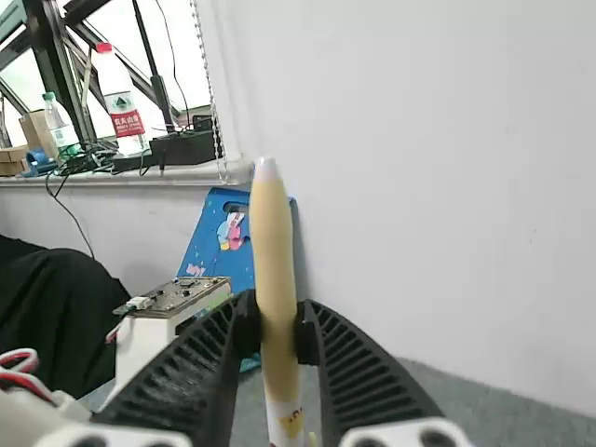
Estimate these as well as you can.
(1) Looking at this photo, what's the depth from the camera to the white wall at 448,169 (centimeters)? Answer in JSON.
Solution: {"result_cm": 45.4}
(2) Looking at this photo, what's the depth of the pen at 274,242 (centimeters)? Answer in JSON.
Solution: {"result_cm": 11.9}
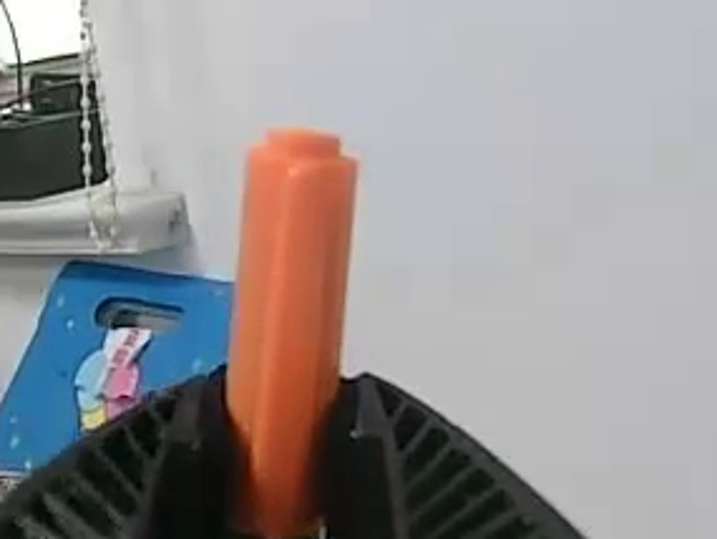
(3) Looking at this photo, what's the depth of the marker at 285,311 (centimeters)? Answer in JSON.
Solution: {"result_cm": 12.6}
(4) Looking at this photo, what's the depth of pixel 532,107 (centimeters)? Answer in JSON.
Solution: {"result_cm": 50.6}
